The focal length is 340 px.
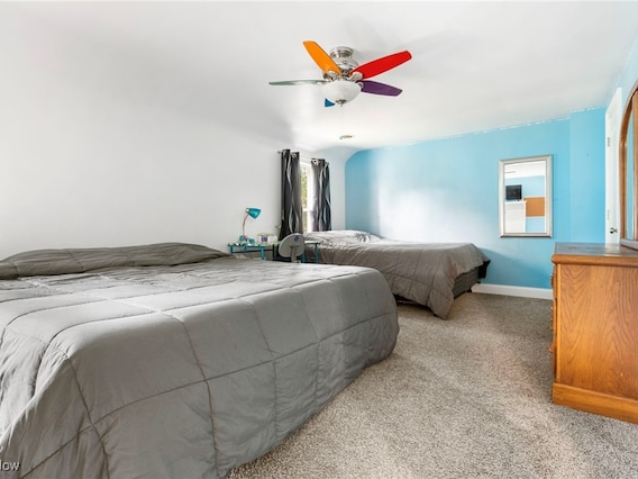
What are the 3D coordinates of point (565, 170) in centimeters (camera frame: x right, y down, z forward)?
(290, -81, 405)

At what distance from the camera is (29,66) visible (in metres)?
2.38

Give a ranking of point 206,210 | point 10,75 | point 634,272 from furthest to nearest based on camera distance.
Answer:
point 206,210
point 10,75
point 634,272

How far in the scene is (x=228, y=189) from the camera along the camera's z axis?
12.9 feet

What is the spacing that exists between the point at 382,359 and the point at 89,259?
6.96 ft

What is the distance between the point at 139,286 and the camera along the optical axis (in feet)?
5.87

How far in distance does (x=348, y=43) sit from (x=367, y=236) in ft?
10.4

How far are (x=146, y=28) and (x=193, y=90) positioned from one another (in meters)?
0.89

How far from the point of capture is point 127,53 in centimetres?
241

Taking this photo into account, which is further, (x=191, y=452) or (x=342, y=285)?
(x=342, y=285)

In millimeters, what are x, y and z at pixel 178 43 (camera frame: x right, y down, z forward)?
(-946, -1313, 2284)

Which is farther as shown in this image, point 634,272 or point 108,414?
point 634,272

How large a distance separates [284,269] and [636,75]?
106 inches

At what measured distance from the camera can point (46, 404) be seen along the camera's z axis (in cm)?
85

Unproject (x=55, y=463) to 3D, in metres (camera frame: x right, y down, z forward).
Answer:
(-0.64, 0.54, 0.82)

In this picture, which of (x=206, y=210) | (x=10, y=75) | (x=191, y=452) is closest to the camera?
(x=191, y=452)

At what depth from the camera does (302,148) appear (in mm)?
5069

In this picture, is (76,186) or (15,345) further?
(76,186)

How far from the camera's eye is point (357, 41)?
2.28m

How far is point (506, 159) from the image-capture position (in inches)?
174

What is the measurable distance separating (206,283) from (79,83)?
2.07 meters

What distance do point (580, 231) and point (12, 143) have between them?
5.23 metres

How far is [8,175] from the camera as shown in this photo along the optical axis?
7.57 ft
